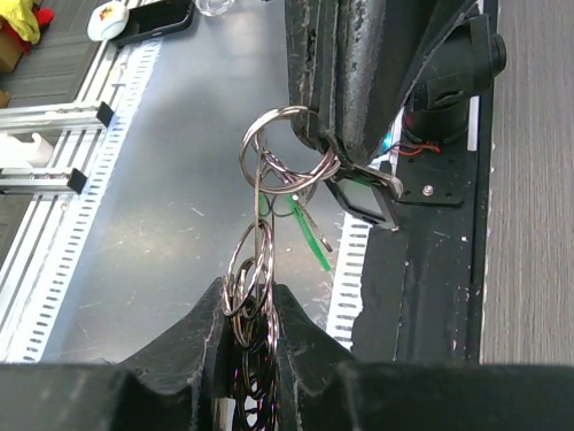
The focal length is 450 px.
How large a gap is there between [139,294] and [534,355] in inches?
15.99

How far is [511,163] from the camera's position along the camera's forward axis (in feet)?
1.559

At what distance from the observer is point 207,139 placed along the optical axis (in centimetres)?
59.8

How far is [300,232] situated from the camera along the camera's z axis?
19.64 inches

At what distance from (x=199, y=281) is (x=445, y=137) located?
30.9 centimetres

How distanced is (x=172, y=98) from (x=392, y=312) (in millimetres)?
433

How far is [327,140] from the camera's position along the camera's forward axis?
10.2 cm

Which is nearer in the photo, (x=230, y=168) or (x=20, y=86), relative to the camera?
(x=230, y=168)

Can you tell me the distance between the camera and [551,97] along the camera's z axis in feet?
1.635

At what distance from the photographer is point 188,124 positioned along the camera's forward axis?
620 mm

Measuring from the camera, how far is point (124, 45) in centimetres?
74.2

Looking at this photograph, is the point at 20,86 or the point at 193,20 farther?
the point at 20,86

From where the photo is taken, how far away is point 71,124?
66.8 centimetres

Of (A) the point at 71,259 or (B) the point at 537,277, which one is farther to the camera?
(A) the point at 71,259

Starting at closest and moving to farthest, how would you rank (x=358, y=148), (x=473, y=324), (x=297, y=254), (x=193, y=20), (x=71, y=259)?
(x=358, y=148)
(x=473, y=324)
(x=297, y=254)
(x=71, y=259)
(x=193, y=20)

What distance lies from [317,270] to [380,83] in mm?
389

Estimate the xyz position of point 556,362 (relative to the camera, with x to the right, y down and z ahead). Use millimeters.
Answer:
(229, 125, 388)

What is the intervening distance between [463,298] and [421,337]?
0.054 m

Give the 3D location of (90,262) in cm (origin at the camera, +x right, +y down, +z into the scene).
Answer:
(-25.2, 6.0, 55.8)

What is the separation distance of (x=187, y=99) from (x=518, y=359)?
0.513 m

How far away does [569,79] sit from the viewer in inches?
19.77

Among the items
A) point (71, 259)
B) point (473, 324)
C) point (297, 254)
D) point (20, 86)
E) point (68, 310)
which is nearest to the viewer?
point (473, 324)

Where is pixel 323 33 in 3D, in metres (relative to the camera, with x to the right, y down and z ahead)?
(0.007, -0.036, 0.091)
